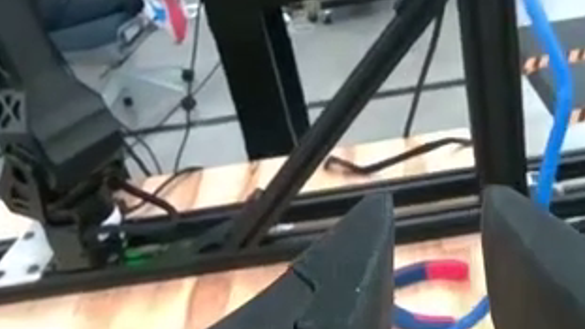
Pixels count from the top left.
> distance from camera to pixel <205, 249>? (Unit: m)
0.536 m
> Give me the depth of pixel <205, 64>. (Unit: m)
3.076 m
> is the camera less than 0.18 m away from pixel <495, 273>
yes
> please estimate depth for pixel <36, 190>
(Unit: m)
0.510 m
